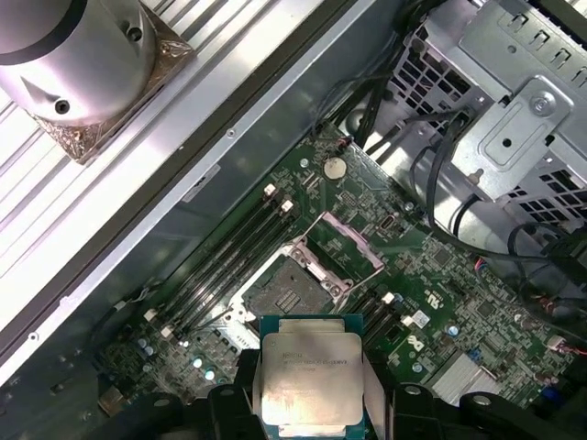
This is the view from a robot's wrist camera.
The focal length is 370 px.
[request] Camera distance of the cpu cover located at column 353, row 240? Report lengths in centimetres. Return JSON.
[reply] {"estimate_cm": 32.2}
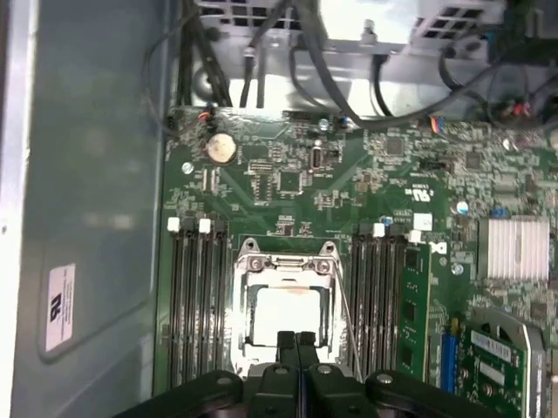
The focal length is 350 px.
[request] Camera distance of the cpu cover located at column 287, row 262? Report lengths in centimetres. Return JSON.
[reply] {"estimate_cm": 23.7}
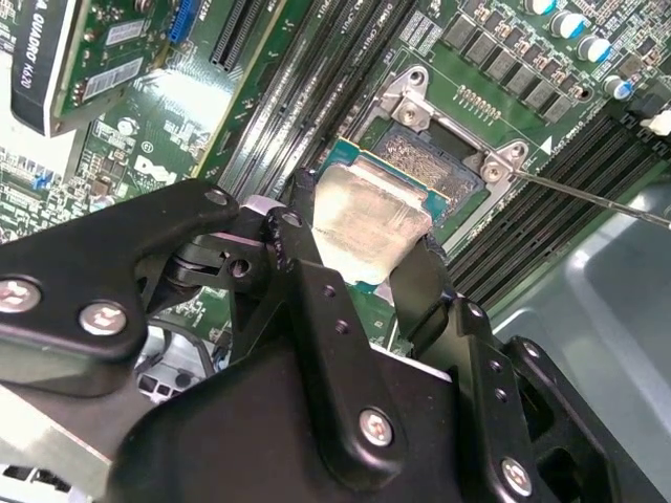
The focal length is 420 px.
[request] Camera distance of the cpu located at column 369, row 205? Report lengths in centimetres. Return JSON.
[reply] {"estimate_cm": 14.3}
